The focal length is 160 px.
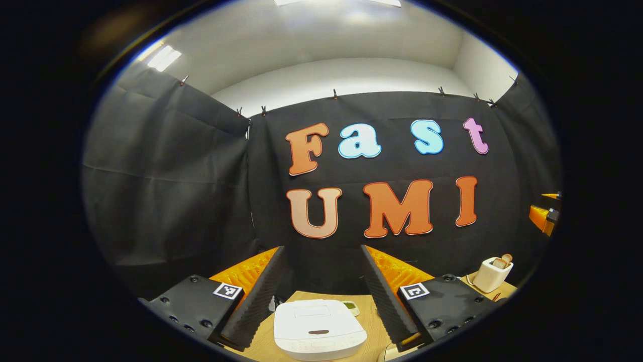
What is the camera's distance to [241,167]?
0.974 meters

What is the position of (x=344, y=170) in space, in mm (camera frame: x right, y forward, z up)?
(119, 832, 75)

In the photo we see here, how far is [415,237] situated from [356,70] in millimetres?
1719

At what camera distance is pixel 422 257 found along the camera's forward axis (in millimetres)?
614

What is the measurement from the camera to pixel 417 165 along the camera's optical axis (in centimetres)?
69.9

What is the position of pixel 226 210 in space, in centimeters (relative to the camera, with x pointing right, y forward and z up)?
(-53.2, 77.1, -17.8)

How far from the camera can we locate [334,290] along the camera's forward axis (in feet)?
2.490

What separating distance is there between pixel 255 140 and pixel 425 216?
1.177 meters

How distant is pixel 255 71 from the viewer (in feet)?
5.242

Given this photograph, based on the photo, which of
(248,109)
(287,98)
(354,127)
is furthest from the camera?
(287,98)

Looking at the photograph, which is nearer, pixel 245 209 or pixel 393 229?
pixel 393 229

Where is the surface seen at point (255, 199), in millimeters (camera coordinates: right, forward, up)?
(-437, 990, -127)

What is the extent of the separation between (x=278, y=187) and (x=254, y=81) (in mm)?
1788

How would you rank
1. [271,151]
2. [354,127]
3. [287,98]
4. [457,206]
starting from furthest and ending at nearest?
[287,98], [271,151], [354,127], [457,206]

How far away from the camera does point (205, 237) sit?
589 millimetres

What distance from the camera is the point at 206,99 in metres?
0.669

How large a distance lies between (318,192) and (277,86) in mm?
1534

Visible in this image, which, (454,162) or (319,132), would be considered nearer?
(454,162)

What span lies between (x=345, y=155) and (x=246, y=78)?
2.184 m

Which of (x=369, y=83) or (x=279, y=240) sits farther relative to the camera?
(x=369, y=83)

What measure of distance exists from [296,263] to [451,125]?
1.334 meters

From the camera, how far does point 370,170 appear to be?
0.782 m

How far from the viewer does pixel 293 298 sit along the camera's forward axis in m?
0.629
